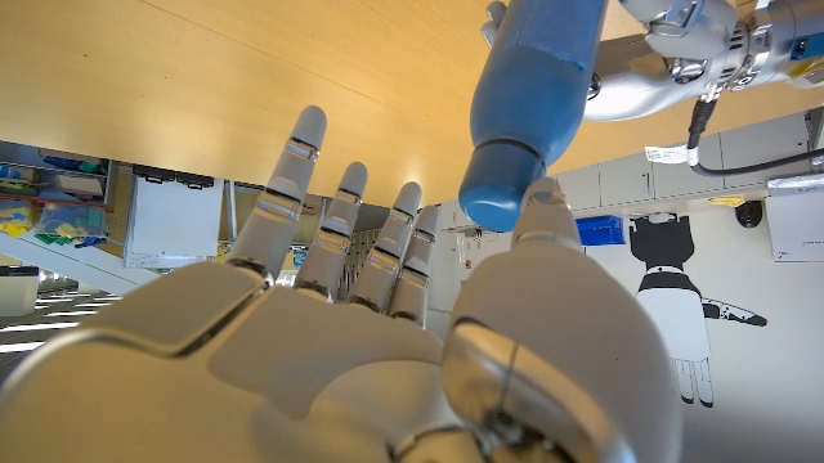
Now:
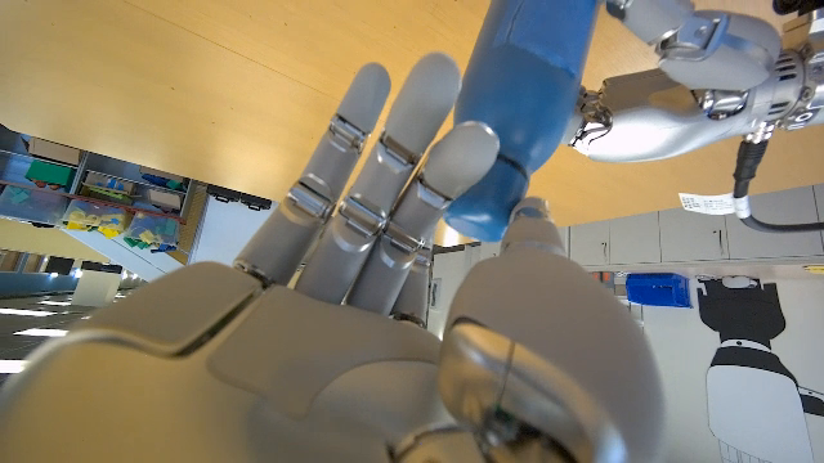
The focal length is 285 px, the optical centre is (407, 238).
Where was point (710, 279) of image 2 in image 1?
[639, 218]
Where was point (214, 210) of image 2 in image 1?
[146, 193]
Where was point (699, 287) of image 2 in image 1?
[631, 225]
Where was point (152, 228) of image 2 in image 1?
[71, 220]
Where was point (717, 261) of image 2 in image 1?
[645, 201]
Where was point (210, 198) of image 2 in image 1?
[139, 180]
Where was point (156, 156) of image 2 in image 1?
[70, 137]
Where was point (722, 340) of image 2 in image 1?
[648, 268]
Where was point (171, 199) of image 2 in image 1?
[90, 185]
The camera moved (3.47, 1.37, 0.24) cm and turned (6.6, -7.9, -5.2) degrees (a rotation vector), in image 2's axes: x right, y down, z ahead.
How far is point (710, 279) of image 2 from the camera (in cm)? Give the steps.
Match in image 1: (639, 218)
Lens distortion: small
Corrected for the turn = (639, 218) rotated by (-6.6, 7.9, 5.2) degrees = (713, 276)
Parallax in x = 713 - 710 = 3 px, too small to triangulate
Depth: about 267.0 cm
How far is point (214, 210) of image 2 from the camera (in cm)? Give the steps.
Match in image 1: (146, 193)
Lens distortion: small
Corrected for the turn = (146, 193) rotated by (-6.6, 7.9, 5.2) degrees = (216, 210)
Parallax in x = 216 - 214 = 2 px, too small to triangulate
Depth: about 467.8 cm
